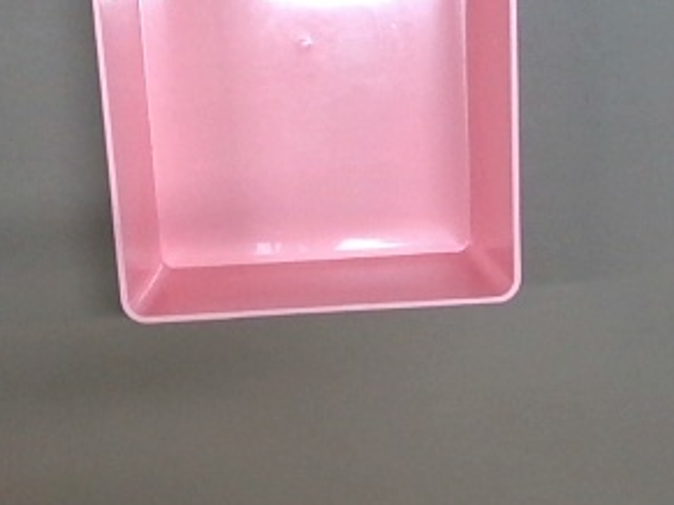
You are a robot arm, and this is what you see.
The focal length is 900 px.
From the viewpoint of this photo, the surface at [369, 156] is 0.629 m away.
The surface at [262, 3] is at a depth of 0.602 m.
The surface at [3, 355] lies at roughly 0.647 m from the camera.
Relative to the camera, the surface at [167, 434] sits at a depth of 0.667 m.
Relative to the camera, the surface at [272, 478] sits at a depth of 0.679 m.
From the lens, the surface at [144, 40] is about 0.603 m away.
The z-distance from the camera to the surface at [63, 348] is 0.649 m.
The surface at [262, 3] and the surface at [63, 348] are 0.287 m apart.
